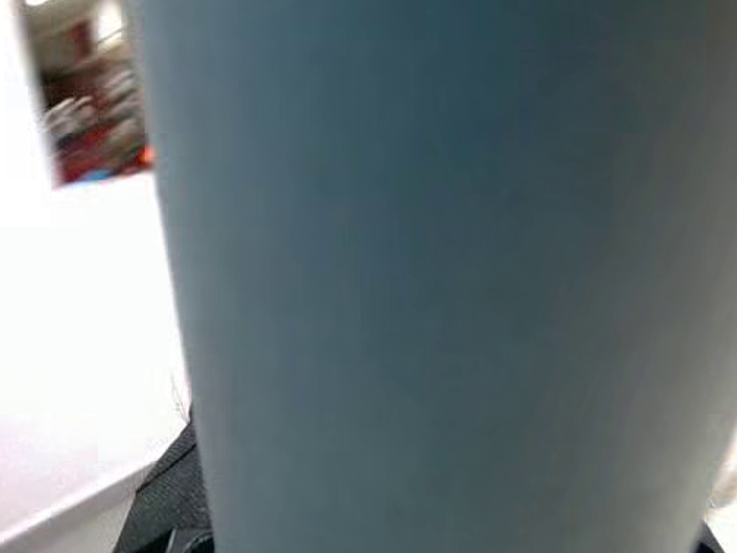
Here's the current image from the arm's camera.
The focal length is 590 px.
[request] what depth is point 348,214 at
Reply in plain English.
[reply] Relative to the camera, point 348,214 sits at a depth of 0.042 m.
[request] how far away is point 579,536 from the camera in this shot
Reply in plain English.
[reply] The distance from the camera to point 579,536 is 0.053 m.
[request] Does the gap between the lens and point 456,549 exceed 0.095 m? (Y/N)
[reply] N.
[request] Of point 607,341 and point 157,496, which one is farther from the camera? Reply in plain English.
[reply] In this photo, of point 157,496 and point 607,341, the more distant one is point 157,496.
